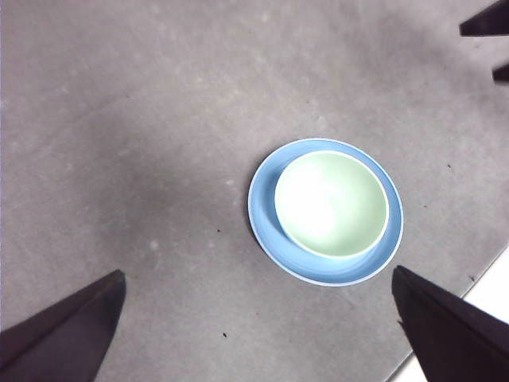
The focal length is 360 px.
Depth reading at the plate located at [266, 231]? Tell me briefly.
About 45.6cm from the camera.
Should the end effector go left or right so it's aligned with the bowl located at [331, 204]? Tell me briefly.
Right, judging by the image.
Tell me whether the jaws would still fall short of the bowl located at [331, 204] once pushed 15cm along their axis.
yes
